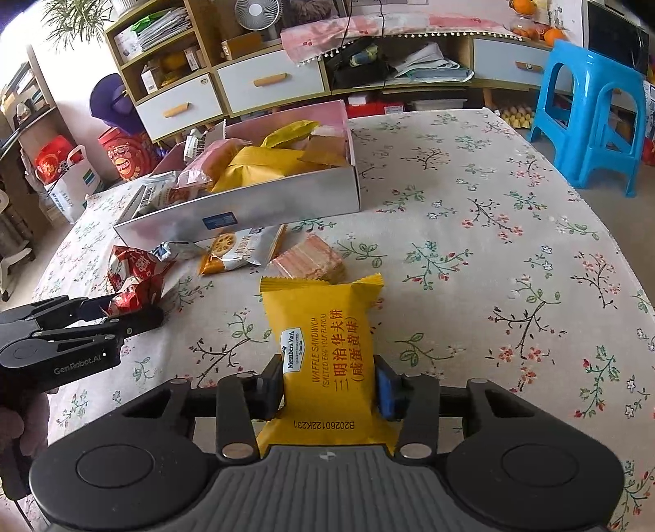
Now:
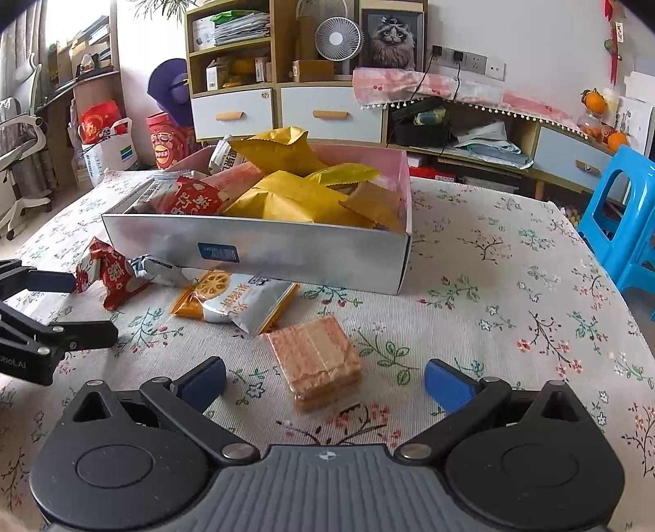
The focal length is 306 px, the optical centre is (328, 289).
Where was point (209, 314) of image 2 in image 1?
[229, 263]
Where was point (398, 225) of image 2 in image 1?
[345, 161]
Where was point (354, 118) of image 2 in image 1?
[293, 76]
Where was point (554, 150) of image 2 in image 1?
[492, 58]
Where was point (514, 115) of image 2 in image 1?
[444, 34]
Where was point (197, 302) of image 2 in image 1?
[217, 259]
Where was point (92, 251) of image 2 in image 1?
[118, 255]
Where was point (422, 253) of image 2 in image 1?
[374, 177]
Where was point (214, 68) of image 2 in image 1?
[148, 72]
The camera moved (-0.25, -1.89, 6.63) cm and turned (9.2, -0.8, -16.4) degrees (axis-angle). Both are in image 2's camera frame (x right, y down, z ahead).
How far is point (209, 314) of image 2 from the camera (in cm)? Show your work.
Match in image 1: (229, 263)
Lens distortion: too large to triangulate
Estimated depth ≈ 16.9 cm
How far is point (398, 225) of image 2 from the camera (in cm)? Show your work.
Match in image 1: (345, 161)
Lens distortion: too large to triangulate
Estimated depth ≈ 17.6 cm
